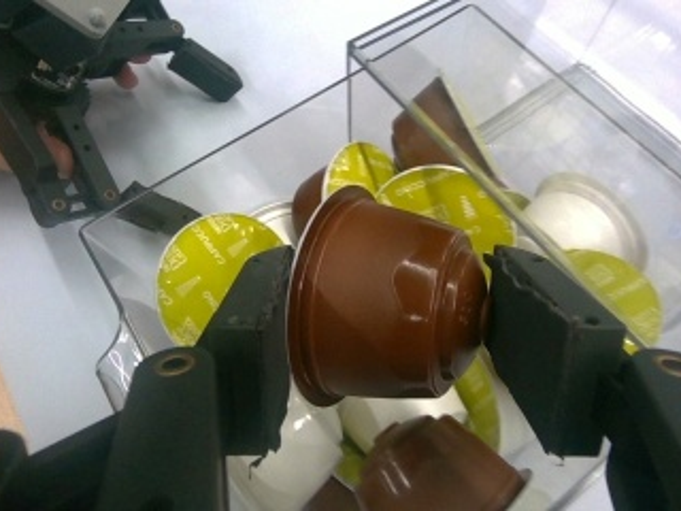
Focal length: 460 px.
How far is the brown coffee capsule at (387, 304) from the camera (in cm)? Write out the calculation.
Real size ≈ 3.9 cm
Endpoints: (387, 207), (387, 397)
Size in pixels = 397 - 207 = 190 px
Depth = focal length · real size / size in pixels = 460 · 3.9 / 190 = 9.4 cm
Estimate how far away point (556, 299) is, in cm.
7.7
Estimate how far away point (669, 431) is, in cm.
5.4
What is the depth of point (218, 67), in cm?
27.5
